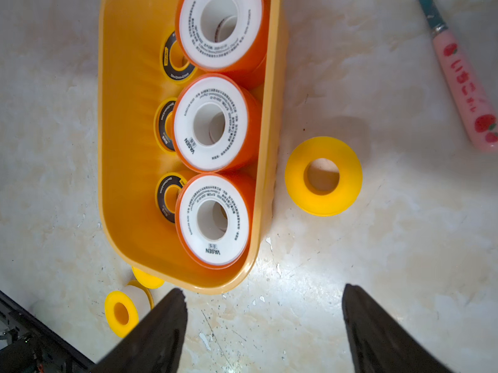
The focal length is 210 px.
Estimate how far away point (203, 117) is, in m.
0.175
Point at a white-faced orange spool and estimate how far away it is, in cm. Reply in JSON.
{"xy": [217, 114], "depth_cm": 17.6}
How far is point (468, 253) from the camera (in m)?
0.154
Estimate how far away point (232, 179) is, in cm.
16.5
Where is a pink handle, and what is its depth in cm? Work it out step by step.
Position in the image: (486, 131)
Edge pixels: (435, 36), (496, 150)
Apparent span = √((496 − 435)² + (150 − 36)²) = 129 px
Physical span ≈ 8.3 cm
Distance = focal length × physical span / apparent span = 210 × 8.3 / 129 = 13.5 cm
